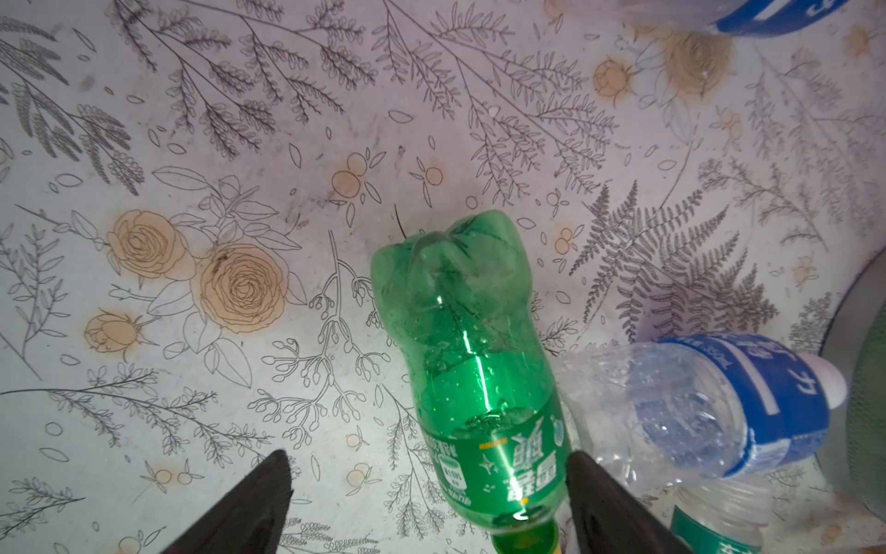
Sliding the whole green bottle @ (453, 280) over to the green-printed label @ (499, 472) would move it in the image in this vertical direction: down.
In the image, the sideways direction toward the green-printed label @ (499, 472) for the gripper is right.
